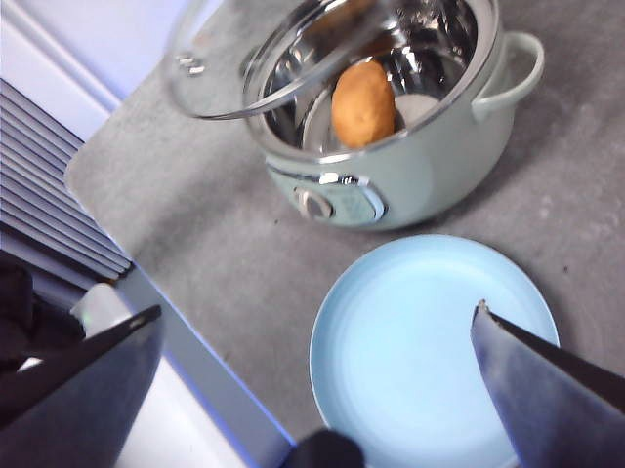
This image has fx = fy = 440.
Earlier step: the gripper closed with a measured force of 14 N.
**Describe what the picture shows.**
A light blue plate sits on a grey surface in front of a pale green pot with an orange-brown item inside and a clear lid tilted at its rim, with gripper fingers in the foreground.

**How much distance separates the camera from the open steamer seen at [411, 156], in m?**
Roughly 0.345 m.

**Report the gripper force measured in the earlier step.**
14 N

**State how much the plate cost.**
Can't tell from the photo.

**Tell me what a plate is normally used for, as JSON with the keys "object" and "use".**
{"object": "plate", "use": "holding or serving food"}

**What's the straight distance from the tabletop seen at [194, 234] over to the spot at [57, 234], in m?**
It's about 1.153 m.

